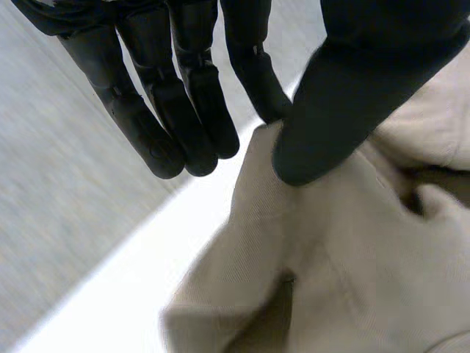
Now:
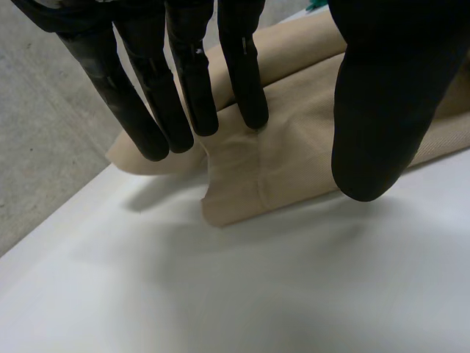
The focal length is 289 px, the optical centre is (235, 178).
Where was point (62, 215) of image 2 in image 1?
[141, 235]
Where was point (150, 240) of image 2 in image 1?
[187, 269]
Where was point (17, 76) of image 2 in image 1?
[114, 139]
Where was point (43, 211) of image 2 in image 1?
[130, 230]
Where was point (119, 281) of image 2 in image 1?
[166, 294]
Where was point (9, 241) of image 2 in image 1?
[110, 250]
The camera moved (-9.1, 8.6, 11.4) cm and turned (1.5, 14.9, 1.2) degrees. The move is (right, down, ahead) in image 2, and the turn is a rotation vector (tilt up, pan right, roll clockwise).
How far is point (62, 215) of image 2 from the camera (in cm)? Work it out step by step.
Match in image 1: (141, 235)
Lens distortion: small
With the camera's turn undone = (141, 235) rotated by (-1.5, -14.9, -1.2) degrees = (49, 254)
Parallax in y = 254 - 215 = 39 px
Pixels from centre = 254 - 178 = 76 px
Depth = (focal length × move down - pixels from centre × move ahead) / parallax = (289 × 8.6 - 76 × 11.4) / 39 = (2485.4 - 866.4) / 39 = 1619 / 39 = 41.5 cm
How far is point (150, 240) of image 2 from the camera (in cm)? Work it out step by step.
Match in image 1: (187, 269)
Lens distortion: small
With the camera's turn undone = (187, 269) rotated by (-1.5, -14.9, -1.2) degrees = (106, 287)
Parallax in y = 287 - 240 = 47 px
Pixels from centre = 287 - 178 = 109 px
Depth = (focal length × move down - pixels from centre × move ahead) / parallax = (289 × 8.6 - 109 × 11.4) / 47 = (2485.4 - 1242.6) / 47 = 1242.8 / 47 = 26.4 cm
